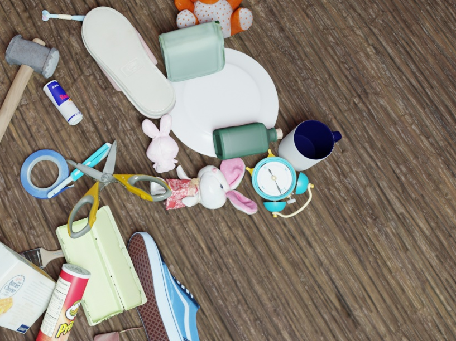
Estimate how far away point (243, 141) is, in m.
0.970
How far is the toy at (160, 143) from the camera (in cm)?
99.7
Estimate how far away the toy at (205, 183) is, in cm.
96.9
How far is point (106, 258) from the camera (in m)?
0.896
